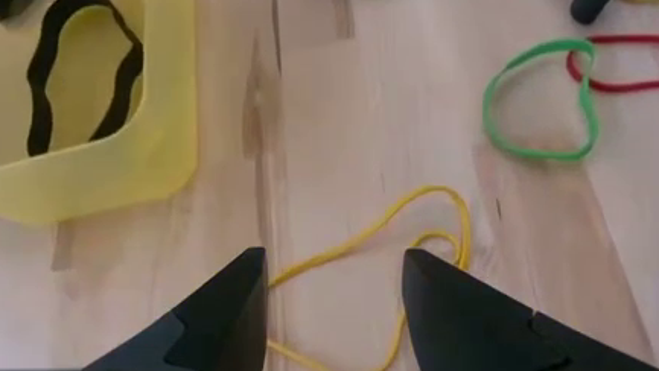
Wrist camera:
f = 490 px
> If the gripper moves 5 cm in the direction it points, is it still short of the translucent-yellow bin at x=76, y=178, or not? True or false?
true
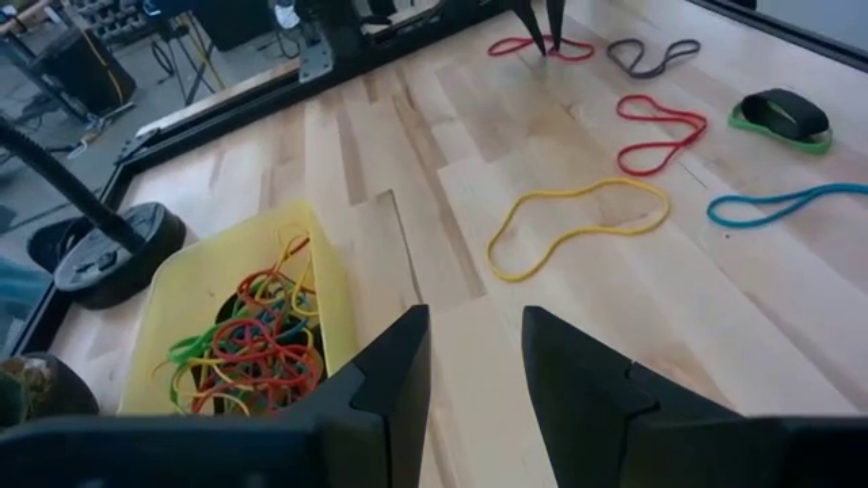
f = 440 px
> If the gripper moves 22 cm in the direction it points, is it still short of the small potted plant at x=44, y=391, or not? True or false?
false
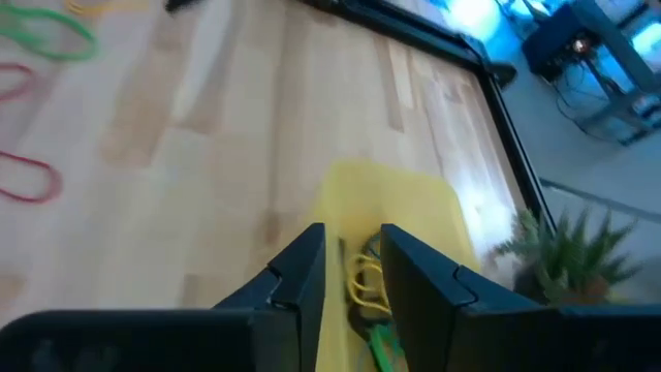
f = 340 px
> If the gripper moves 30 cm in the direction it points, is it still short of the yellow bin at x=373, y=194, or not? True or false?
false
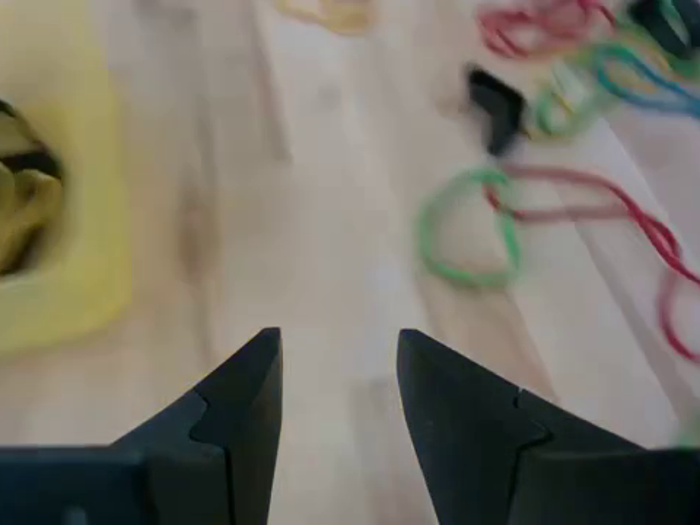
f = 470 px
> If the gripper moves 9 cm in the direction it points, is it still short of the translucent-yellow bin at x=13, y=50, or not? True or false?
true
